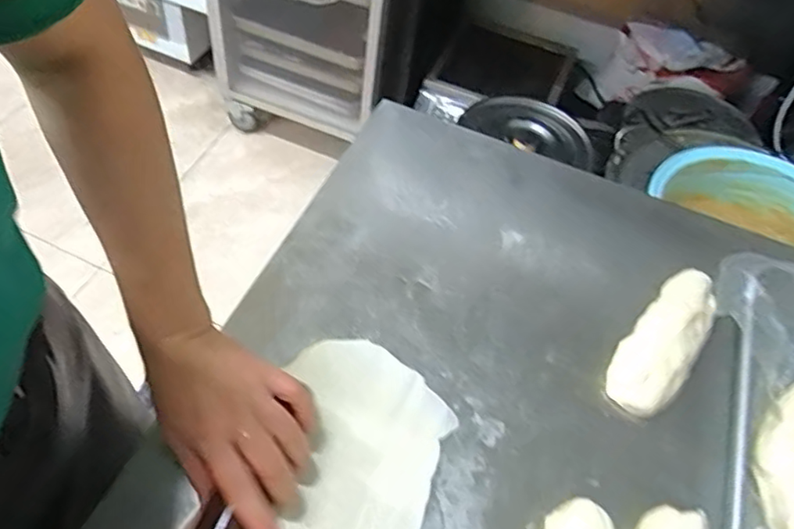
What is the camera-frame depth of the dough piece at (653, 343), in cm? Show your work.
Opposite edges: (710, 276), (619, 408)
Real span across the view: about 13.7 cm
Apparent span = sqrt((710 - 619)^2 + (408 - 276)^2) = 160 px
Focal length: about 600 px
Depth = focal length * real span / apparent span = 600 * 13.7 / 160 = 51.4 cm
